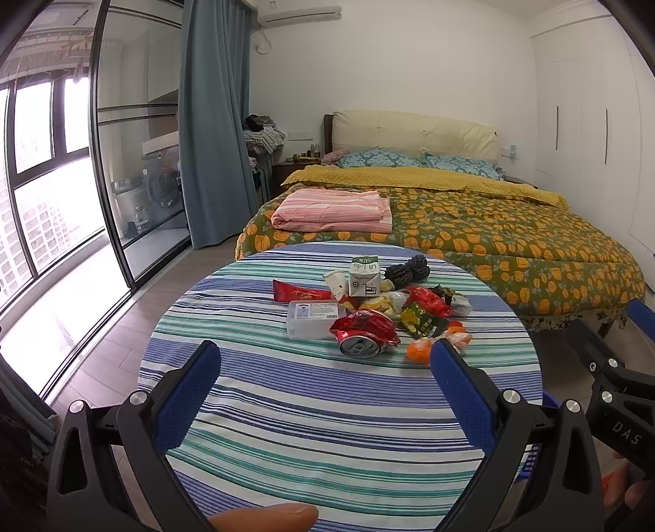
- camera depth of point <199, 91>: 52 in.
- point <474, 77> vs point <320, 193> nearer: Point <320, 193>.
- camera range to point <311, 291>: 17 in.
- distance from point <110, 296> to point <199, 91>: 59 in.
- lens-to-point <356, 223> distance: 28 in.
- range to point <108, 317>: 43 in.
